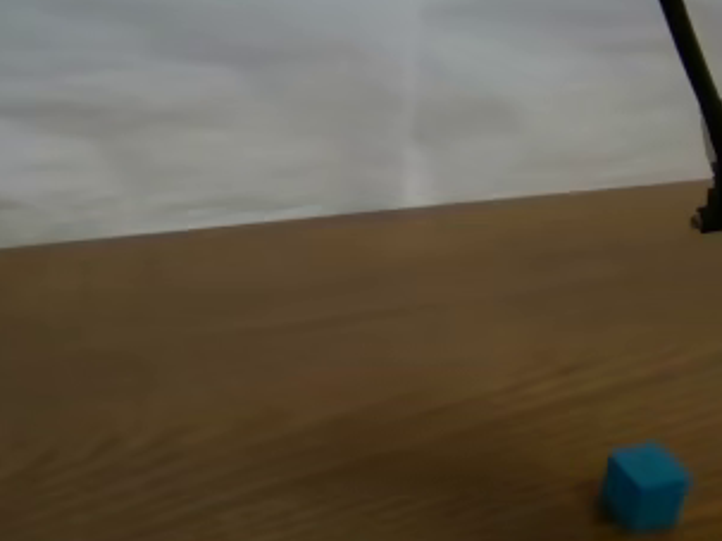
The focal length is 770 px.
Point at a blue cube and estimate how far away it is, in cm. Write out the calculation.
Pixel: (644, 489)
Opposite edges: (645, 444), (645, 530)
Size in pixels = 530 - 444 = 86 px
Real size: about 3.9 cm
Depth = focal length * real size / size in pixels = 770 * 3.9 / 86 = 34.9 cm
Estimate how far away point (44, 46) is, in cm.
55.0
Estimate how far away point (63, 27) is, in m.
0.547
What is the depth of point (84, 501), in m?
0.366
